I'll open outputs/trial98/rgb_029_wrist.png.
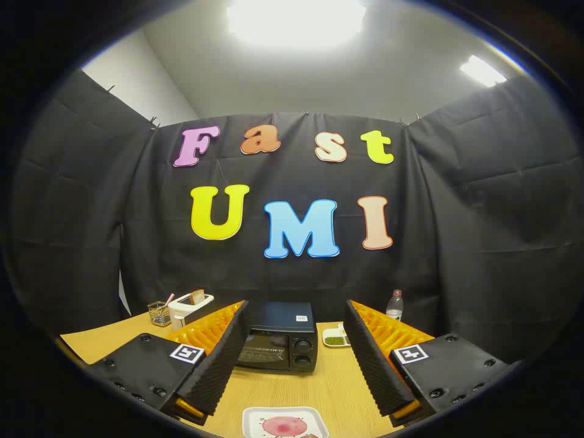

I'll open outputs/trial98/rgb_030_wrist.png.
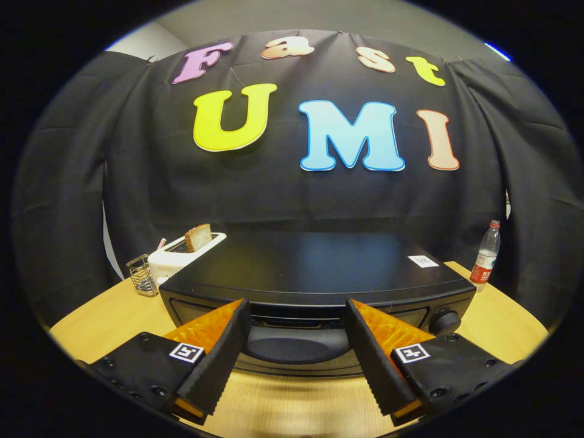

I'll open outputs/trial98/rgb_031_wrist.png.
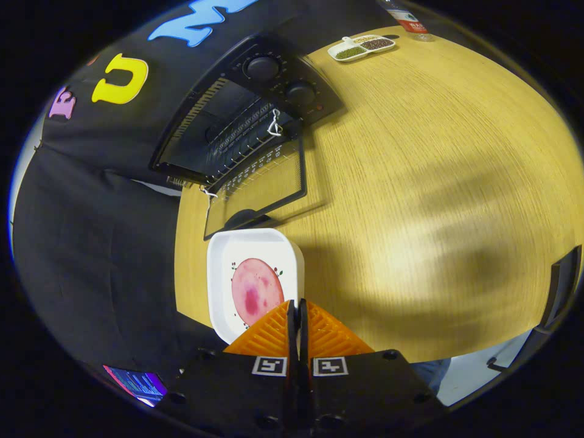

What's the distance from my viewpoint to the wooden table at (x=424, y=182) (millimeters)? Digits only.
165

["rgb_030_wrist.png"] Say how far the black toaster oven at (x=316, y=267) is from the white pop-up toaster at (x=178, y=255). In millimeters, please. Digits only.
250

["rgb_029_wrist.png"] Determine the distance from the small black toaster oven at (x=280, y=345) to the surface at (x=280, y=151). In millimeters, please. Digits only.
1039

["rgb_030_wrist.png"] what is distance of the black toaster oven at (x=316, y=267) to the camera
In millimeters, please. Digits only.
210

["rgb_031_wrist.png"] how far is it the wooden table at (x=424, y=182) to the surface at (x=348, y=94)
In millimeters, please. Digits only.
205

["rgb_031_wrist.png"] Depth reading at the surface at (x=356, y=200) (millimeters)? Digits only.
218

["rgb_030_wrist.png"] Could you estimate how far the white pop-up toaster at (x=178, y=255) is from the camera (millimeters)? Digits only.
310

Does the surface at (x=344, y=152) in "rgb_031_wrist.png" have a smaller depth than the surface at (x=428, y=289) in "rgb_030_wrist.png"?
No

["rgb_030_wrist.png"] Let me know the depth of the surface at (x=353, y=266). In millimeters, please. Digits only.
209

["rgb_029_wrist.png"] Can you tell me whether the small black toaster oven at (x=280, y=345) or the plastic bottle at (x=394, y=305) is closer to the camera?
small black toaster oven

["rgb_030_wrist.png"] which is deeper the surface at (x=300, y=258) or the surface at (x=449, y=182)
surface at (x=449, y=182)

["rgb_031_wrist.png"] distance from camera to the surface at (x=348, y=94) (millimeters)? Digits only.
246

